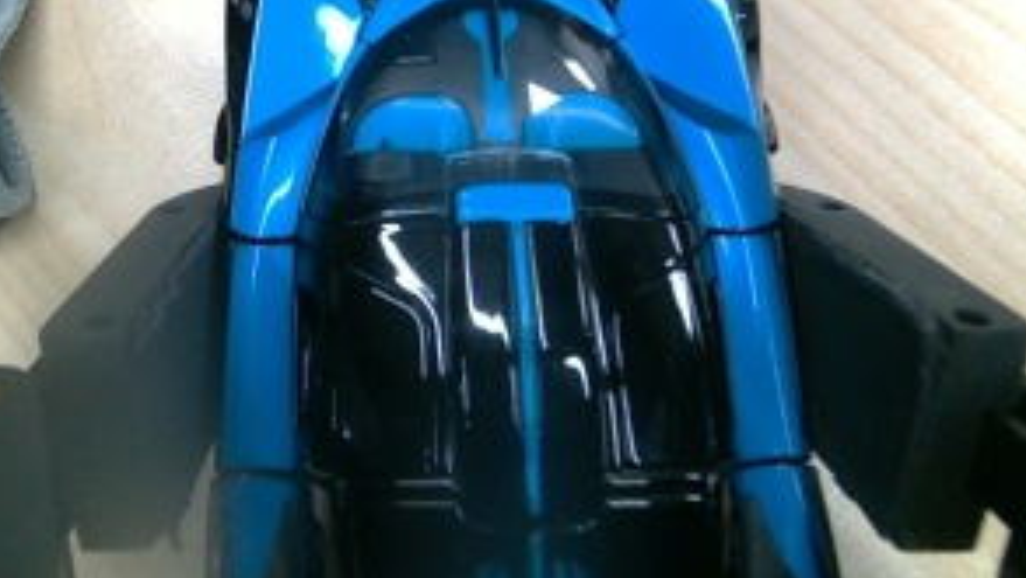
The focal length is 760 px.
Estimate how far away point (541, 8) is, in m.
0.083
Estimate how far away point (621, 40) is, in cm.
8.2
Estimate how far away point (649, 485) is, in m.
0.070
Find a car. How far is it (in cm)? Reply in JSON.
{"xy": [513, 429], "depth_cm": 6.8}
